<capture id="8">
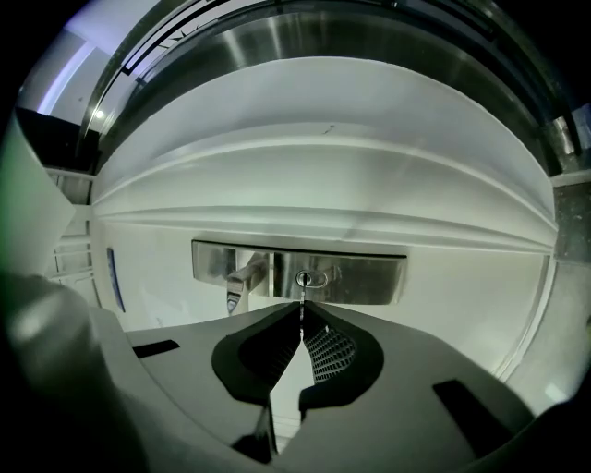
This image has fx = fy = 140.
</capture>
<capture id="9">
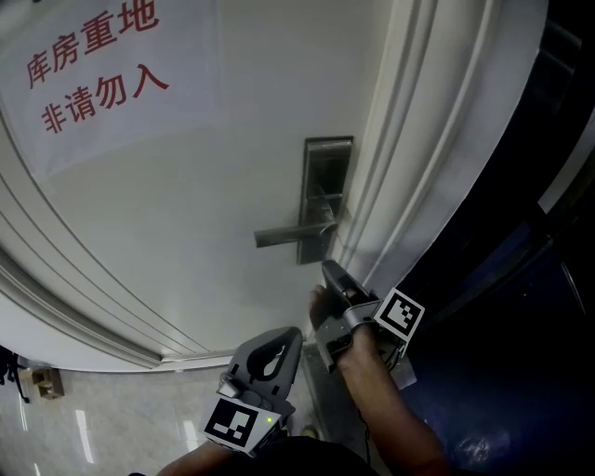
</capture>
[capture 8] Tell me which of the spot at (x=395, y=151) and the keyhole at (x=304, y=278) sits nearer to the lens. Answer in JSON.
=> {"estimate": "spot at (x=395, y=151)"}
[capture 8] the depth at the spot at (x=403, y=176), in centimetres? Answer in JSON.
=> {"estimate_cm": 11.0}
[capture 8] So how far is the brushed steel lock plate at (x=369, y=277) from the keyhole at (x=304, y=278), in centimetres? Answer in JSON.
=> {"estimate_cm": 8.3}
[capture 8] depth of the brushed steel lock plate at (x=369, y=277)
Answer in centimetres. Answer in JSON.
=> {"estimate_cm": 16.0}
